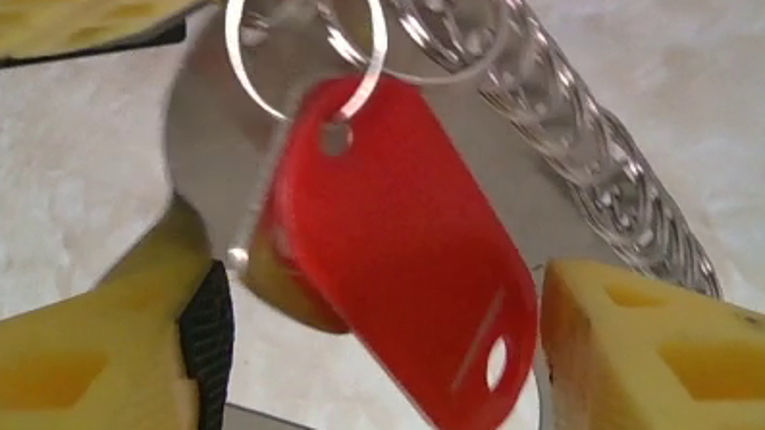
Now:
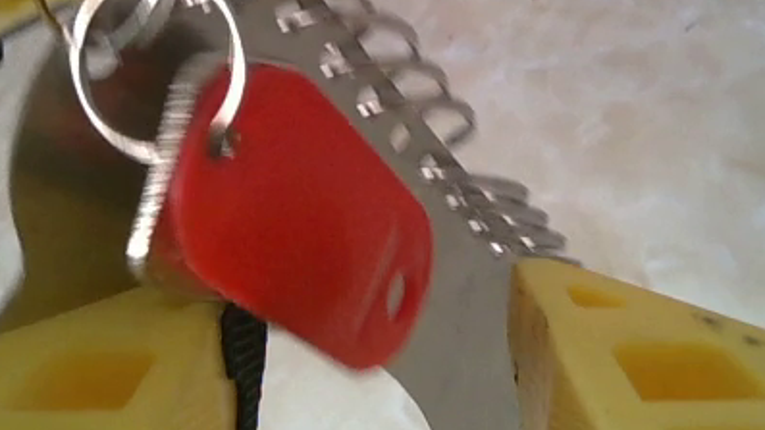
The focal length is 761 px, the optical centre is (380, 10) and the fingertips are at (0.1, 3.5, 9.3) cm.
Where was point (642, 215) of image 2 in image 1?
[704, 157]
